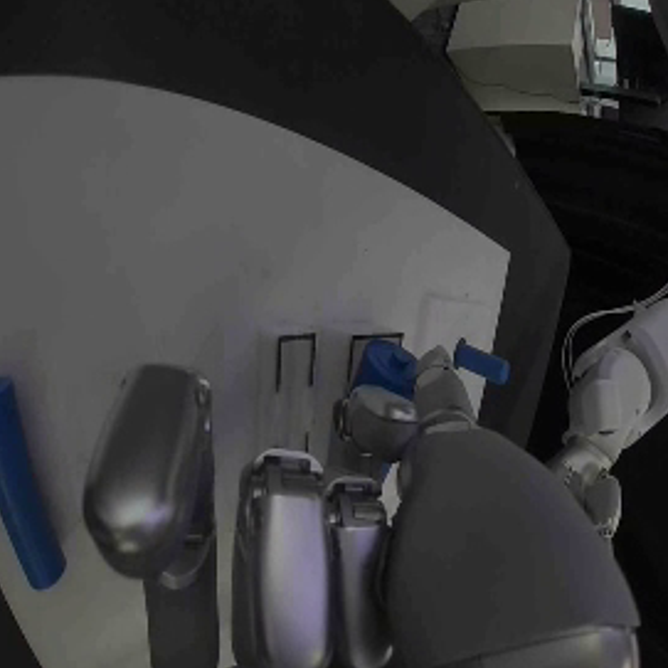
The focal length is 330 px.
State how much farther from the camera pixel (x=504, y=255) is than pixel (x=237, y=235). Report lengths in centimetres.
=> ~18.2 centimetres
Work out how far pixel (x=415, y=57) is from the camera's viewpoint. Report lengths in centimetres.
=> ~17.3 centimetres
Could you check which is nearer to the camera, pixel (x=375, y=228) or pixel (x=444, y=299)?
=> pixel (x=375, y=228)
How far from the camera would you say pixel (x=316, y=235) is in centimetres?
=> ~14.8 centimetres
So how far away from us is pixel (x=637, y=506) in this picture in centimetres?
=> ~59.3 centimetres
